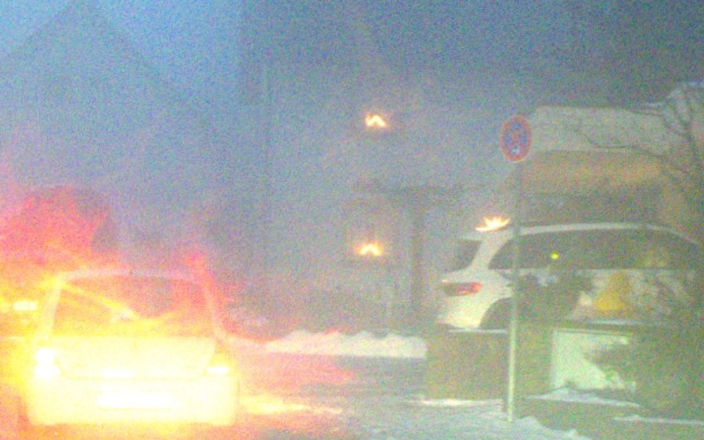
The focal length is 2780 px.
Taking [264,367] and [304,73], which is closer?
[264,367]

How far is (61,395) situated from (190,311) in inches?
43.2

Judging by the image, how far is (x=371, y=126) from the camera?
59.6 m

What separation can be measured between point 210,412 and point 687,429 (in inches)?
135

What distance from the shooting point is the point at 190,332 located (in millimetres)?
19807

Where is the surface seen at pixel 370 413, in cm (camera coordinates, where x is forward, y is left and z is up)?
(2482, -16, -172)

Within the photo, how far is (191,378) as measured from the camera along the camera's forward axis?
19.9 m

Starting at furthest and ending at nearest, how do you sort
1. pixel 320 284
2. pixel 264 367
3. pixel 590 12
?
pixel 320 284, pixel 590 12, pixel 264 367

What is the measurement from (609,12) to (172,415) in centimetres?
499

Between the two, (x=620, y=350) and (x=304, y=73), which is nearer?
(x=620, y=350)

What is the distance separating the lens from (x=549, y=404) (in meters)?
25.0

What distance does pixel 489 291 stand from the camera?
99.1 feet

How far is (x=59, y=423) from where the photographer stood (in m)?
19.9

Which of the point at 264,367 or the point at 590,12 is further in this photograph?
the point at 590,12

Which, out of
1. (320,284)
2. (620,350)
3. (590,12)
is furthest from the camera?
(320,284)

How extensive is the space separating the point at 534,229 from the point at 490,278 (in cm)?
566

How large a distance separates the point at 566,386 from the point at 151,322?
626 centimetres

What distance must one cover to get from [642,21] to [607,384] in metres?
4.11

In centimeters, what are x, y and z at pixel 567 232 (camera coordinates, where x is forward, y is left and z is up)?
(2547, -198, -12)

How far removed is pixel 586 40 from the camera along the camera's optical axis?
24.5 m

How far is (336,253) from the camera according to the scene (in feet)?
195

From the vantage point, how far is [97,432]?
1976cm

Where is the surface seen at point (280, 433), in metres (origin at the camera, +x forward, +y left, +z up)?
(19.82, 0.51, -1.52)
